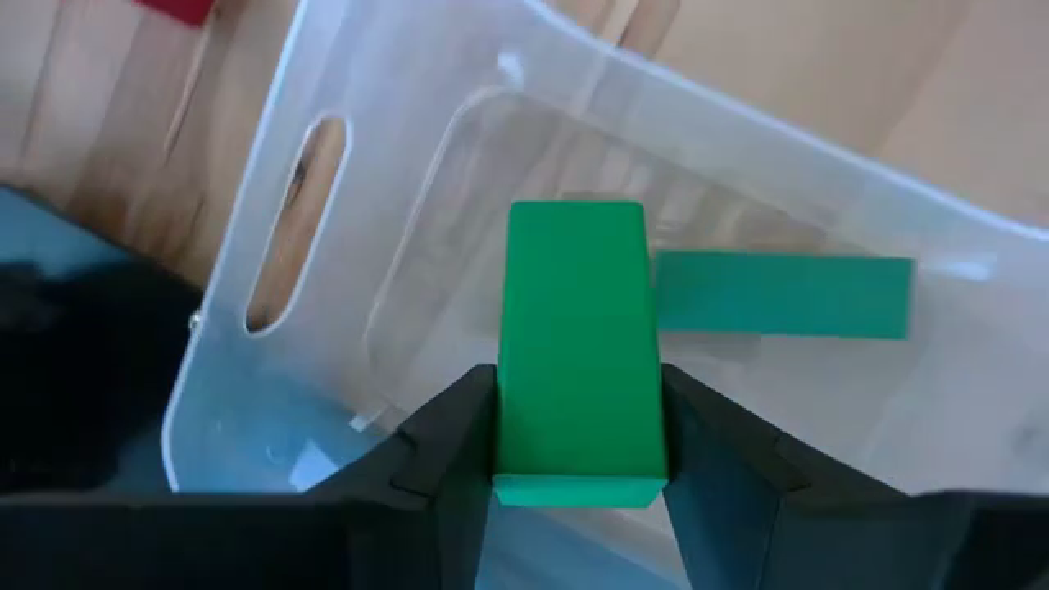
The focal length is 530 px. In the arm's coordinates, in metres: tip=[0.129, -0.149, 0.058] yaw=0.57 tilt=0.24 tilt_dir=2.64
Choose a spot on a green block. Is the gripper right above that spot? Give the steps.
Green block: pixel (577, 351)
Spot straight below the gripper: (577, 392)
Error right in the image ≈ 0.000 m
Error up in the image ≈ 0.011 m
Image right, in the arm's axes = (cos(yaw), sin(yaw)) = (cos(0.57), sin(0.57)) = (0.842, 0.540)
Image up, in the arm's axes = (-sin(yaw), cos(yaw)) = (-0.540, 0.842)
Move = error right × image right + error up × image up = 0.000 × (0.842, 0.540) + 0.011 × (-0.540, 0.842) = (-0.006, 0.009) m
Goal = tip + move = (0.129, -0.149) + (-0.006, 0.009) = (0.123, -0.140) m
Length of the move = √((-0.006)² + 0.009²) = 0.011 m
Lined up (within 0.02 m)? 0.011 < 0.02, so yes
